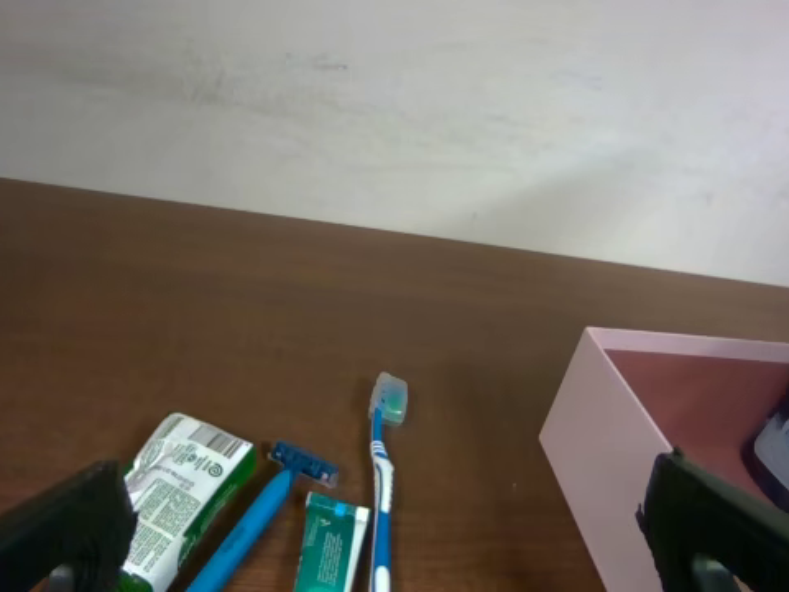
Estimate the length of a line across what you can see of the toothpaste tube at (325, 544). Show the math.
True size ≈ 2.7 cm
Edge pixels: (304, 541), (359, 549)
Size in the image = √((359 − 304)² + (549 − 541)²) = 56 px
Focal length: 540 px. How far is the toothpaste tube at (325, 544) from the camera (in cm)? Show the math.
Distance = focal length × true size ÷ size in the image = 540 × 2.7 ÷ 56 = 26.0 cm
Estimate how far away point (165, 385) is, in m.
0.35
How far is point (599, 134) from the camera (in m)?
0.58
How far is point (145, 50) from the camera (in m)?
0.53
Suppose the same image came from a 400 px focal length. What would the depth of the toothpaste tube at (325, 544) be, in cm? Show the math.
Distance = focal length × true size ÷ size in the image = 400 × 2.7 ÷ 56 = 19.3 cm
